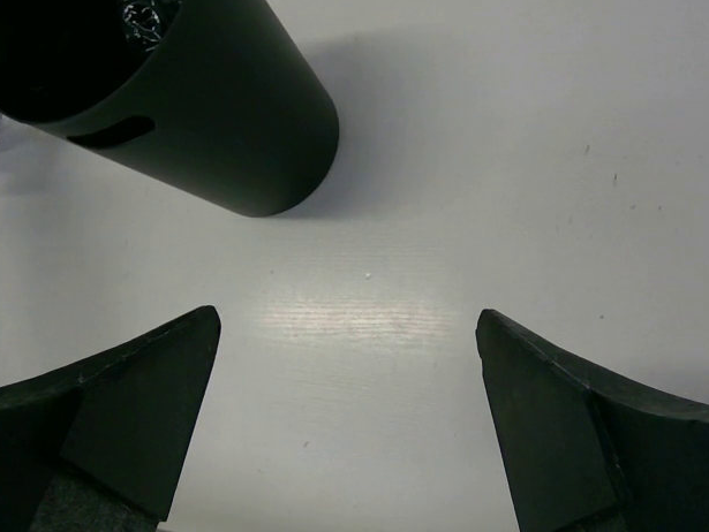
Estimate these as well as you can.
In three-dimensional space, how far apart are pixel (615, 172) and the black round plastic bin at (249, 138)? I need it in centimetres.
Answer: 31.6 cm.
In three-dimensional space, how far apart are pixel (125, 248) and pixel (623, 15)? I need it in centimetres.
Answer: 59.8 cm.
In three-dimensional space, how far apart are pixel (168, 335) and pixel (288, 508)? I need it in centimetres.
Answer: 38.8 cm.
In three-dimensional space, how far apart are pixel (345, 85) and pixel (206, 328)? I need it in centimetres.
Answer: 42.0 cm.
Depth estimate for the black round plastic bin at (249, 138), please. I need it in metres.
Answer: 0.361 m.
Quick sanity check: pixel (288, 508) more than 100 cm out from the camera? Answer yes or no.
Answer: No.
